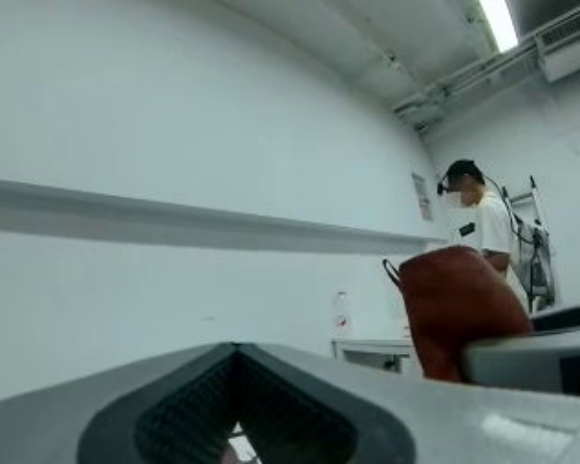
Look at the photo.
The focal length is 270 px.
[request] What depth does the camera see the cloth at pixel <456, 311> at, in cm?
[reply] about 16.2 centimeters
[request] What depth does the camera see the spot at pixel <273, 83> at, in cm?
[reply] about 166.4 centimeters
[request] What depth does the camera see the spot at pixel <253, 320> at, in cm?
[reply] about 135.1 centimeters
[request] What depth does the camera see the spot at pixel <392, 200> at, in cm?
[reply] about 241.6 centimeters
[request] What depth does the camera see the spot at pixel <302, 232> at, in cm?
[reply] about 172.6 centimeters
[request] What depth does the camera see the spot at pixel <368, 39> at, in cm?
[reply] about 195.4 centimeters
